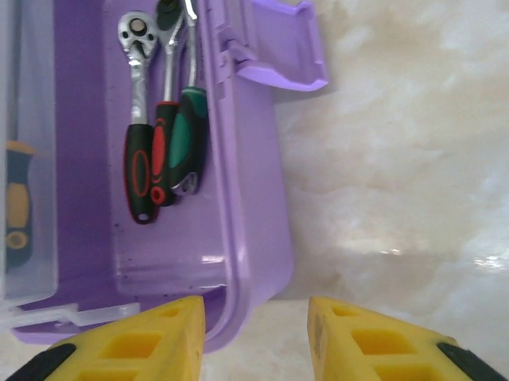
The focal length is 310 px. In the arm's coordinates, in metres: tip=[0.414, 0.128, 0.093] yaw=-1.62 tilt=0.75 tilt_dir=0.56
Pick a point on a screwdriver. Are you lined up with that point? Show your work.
Screwdriver: pixel (188, 140)
Going straight down, the gripper lands at: (327, 280)
Error right in the image ≈ -0.073 m
Error up in the image ≈ 0.081 m
Image right, in the arm's axes = (cos(yaw), sin(yaw)) = (cos(-1.62), sin(-1.62)) = (-0.049, -0.999)
Image up, in the arm's axes = (-sin(yaw), cos(yaw)) = (0.999, -0.049)
Move = error right × image right + error up × image up = -0.073 × (-0.049, -0.999) + 0.081 × (0.999, -0.049) = (0.084, 0.069) m
Target = tip + move = (0.414, 0.128) + (0.084, 0.069) = (0.498, 0.197) m
Length of the move = √(0.084² + 0.069²) = 0.109 m
Lined up (within 0.02 m)? 0.109 ≥ 0.02, so no
